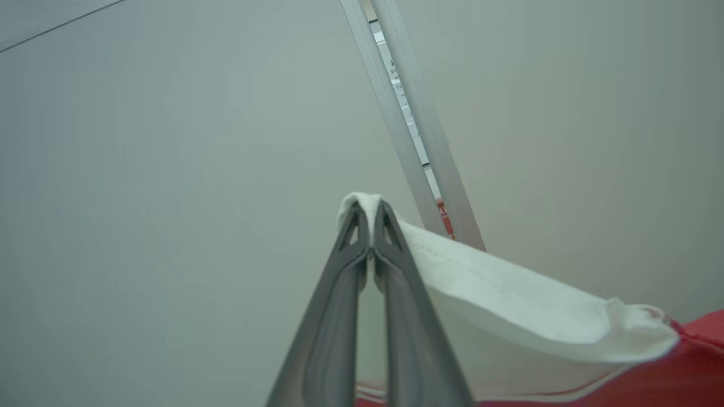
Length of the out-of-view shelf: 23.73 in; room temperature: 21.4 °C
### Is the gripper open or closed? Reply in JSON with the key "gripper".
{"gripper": "closed"}

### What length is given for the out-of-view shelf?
23.73 in

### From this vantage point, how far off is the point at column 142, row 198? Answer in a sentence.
It's 15.9 in away.

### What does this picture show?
A gripper's two grey fingers hold a piece of white cloth with a red part, in front of plain pale grey panels with a narrow gap between metallic strips.

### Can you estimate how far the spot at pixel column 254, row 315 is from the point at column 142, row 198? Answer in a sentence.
I get 9.6 in.

